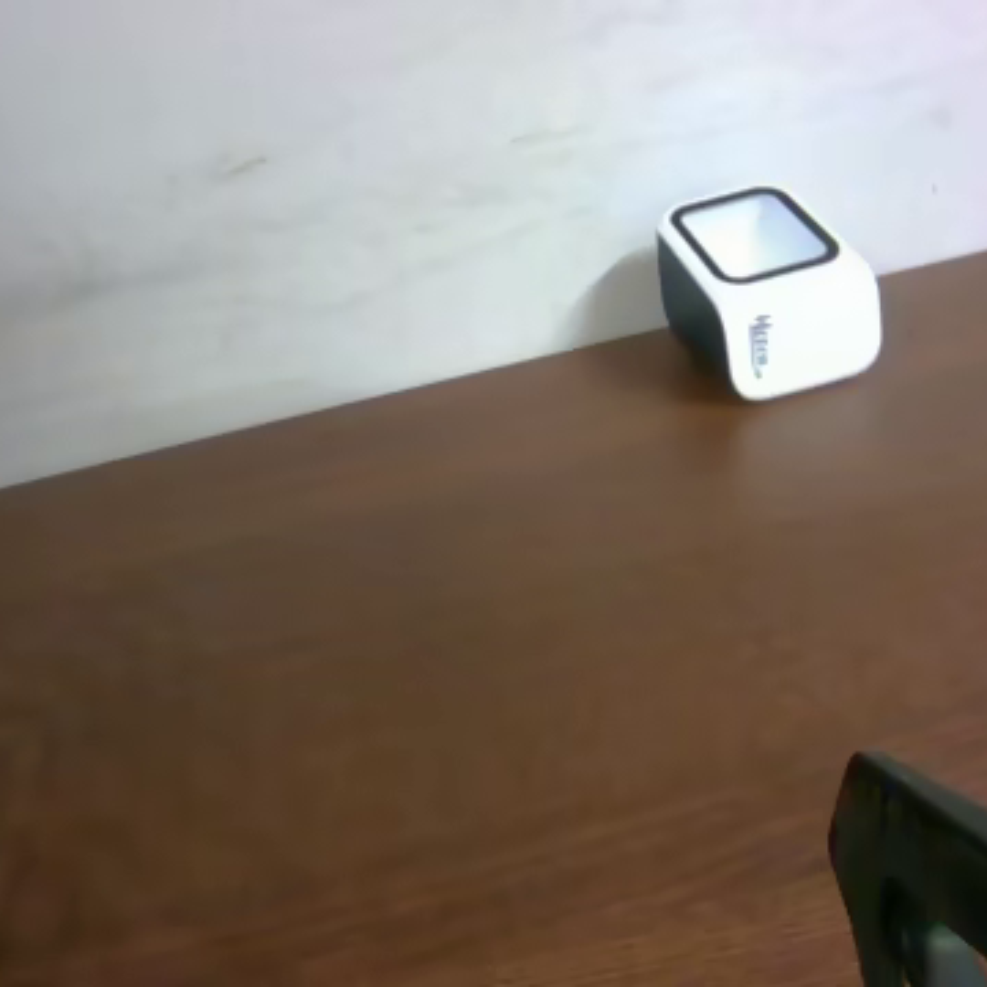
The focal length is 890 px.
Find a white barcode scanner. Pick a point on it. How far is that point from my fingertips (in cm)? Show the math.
Where the fingertips would meet: at (392, 810), depth ≈ 9.5 cm
White barcode scanner: at (766, 283), depth ≈ 48.4 cm
Forward = object depth − fingertip depth = 48.4 − 9.5 = 38.9 cm
Right of the fingertips ≈ 20.0 cm
Down from the fingertips ≈ -14.9 cm
Total distance = √(forward² + right² + down²) = √(38.9² + 20.0² + (-14.9)²) = 46.2 cm
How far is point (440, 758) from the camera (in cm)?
32.9
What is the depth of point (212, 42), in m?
0.516
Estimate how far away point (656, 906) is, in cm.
26.1
